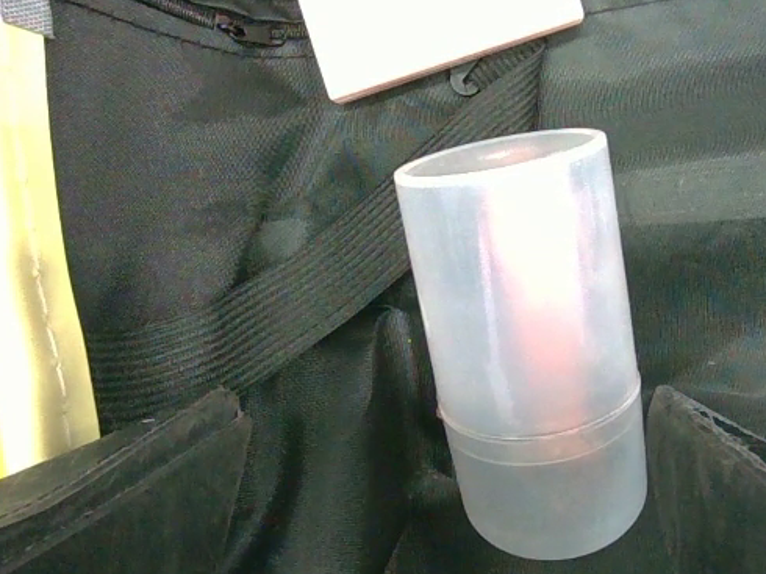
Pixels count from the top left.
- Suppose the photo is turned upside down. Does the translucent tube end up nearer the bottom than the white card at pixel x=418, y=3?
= no
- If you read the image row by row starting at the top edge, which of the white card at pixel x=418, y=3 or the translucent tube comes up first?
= the white card
